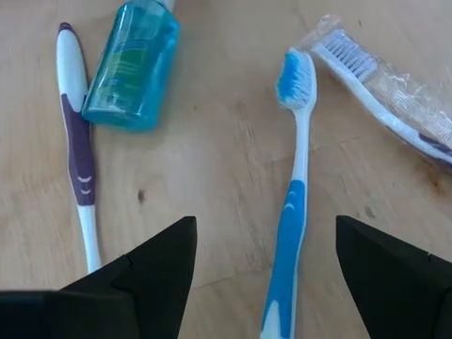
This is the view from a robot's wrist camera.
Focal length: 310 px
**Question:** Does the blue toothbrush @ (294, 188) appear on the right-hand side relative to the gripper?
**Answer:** Yes.

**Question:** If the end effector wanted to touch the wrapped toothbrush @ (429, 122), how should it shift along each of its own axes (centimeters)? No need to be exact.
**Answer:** 7 cm right, 3 cm up, 3 cm forward.

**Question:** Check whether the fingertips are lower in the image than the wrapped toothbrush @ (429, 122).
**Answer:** Yes.

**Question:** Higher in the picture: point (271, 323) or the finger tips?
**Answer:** The finger tips.

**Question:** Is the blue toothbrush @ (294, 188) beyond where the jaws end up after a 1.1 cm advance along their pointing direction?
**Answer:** Yes.

